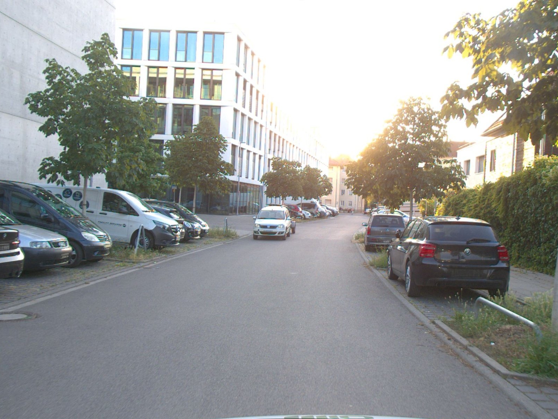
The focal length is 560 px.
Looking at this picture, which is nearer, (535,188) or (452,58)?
(452,58)

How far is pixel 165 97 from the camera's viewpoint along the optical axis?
55.2 m

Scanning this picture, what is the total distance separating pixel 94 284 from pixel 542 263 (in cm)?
1174

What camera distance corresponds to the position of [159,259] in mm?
16512

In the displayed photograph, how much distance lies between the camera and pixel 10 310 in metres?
8.33

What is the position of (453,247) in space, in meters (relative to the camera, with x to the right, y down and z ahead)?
(2.99, 0.62, 9.54)

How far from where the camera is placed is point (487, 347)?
6.21m

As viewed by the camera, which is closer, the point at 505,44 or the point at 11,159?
the point at 505,44

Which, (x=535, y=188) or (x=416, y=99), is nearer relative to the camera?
(x=535, y=188)

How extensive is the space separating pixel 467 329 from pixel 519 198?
10.8 m

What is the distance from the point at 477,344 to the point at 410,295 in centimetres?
392

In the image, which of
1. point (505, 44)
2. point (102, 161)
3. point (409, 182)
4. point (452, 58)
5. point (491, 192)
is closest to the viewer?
point (505, 44)

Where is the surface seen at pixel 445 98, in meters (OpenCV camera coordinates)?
(2.08, -1.32, 6.97)

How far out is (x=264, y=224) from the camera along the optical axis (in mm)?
28812

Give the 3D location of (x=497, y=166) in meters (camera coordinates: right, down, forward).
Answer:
(12.13, -2.31, 30.85)

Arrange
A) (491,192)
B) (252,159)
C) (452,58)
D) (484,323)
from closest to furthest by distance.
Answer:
(484,323)
(452,58)
(491,192)
(252,159)

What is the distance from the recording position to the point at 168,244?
17479mm

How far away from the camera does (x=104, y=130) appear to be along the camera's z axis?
16.1 meters

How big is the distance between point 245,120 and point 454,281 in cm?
5224

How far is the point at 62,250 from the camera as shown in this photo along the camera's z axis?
1165cm

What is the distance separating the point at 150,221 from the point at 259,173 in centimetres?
5034

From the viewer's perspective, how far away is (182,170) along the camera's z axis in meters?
29.9

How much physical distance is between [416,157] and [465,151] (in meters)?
52.0
